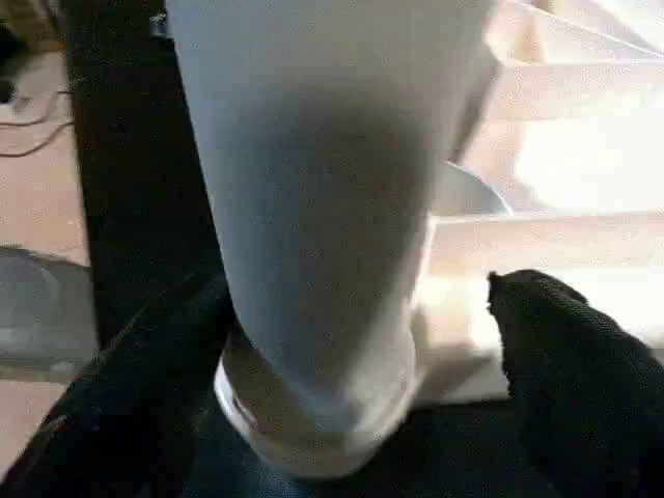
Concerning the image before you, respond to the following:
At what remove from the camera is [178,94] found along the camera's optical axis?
0.978ft

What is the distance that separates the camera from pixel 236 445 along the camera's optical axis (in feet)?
0.475

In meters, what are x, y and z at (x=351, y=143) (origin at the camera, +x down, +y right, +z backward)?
(-0.013, 0.002, -0.050)

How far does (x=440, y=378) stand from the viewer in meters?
0.153

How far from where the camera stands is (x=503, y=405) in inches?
6.12

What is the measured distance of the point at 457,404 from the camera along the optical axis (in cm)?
15.5

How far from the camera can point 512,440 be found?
5.79 inches

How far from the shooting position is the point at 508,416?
153mm

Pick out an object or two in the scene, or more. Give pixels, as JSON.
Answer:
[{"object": "leg", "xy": [323, 209]}]

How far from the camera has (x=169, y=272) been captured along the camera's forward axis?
19.4 cm

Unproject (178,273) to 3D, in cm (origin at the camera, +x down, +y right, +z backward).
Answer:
(0.9, -7.2, -19.4)
